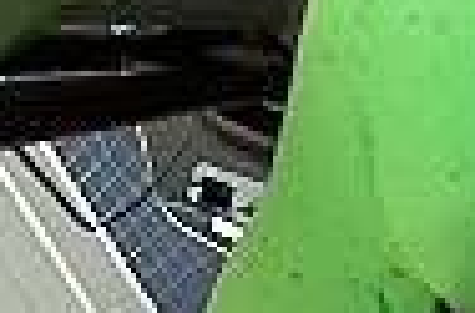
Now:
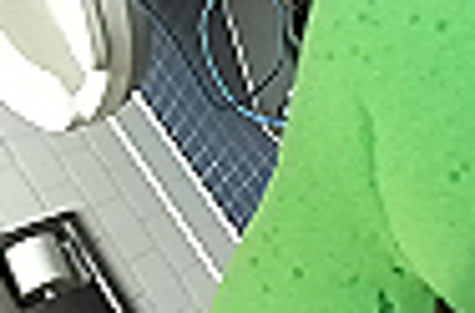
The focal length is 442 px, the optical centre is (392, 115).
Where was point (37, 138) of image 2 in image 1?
out of view
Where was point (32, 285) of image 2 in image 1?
out of view
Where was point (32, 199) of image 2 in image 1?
out of view
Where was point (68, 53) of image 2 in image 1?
out of view
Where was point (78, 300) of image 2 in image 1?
out of view
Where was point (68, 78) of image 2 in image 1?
out of view
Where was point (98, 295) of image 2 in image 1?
out of view
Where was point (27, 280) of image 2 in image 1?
out of view
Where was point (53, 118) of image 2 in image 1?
out of view
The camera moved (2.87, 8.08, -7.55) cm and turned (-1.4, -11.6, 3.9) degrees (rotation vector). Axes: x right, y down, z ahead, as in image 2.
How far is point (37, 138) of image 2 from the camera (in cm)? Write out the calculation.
Same point in image 1: out of view, so can't triangulate
Depth ≈ 103.3 cm
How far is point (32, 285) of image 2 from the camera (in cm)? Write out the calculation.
Same point in image 1: out of view, so can't triangulate
Depth ≈ 83.9 cm
